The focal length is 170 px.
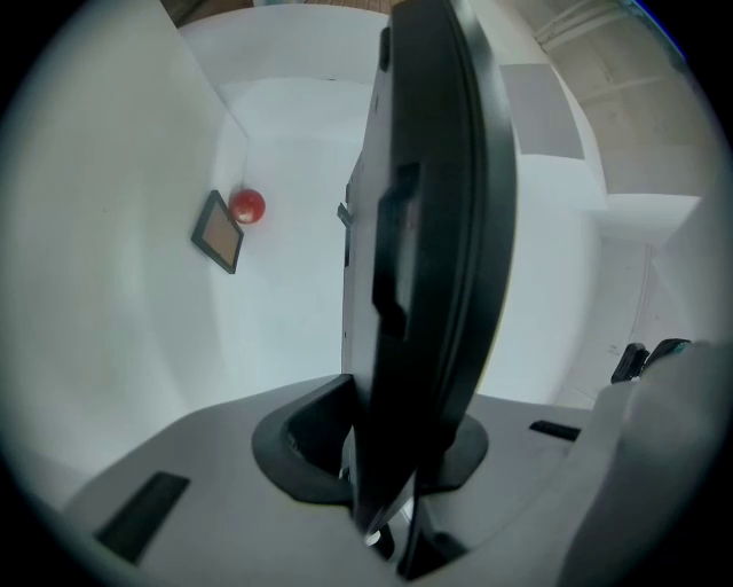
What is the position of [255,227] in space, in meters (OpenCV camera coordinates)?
(-0.294, -0.171, 0.398)

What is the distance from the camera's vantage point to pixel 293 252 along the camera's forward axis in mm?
437

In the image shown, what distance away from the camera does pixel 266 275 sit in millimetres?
432

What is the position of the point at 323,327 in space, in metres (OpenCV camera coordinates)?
(-0.129, 0.105, 0.501)

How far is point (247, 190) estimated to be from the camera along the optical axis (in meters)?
0.328

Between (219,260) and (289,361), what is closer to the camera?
(219,260)

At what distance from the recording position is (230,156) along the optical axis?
32.6 centimetres

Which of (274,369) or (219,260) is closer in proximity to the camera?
(219,260)

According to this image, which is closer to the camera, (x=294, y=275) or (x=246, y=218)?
(x=246, y=218)

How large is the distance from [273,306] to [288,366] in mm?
203

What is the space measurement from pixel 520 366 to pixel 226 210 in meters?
1.138

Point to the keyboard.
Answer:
[430,231]

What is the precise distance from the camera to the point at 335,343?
1.709 feet

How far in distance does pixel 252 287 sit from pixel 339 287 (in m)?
0.245

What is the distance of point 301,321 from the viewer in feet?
1.582

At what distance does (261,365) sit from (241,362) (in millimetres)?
70

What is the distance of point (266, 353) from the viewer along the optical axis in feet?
1.568

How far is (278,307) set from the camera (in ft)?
1.505
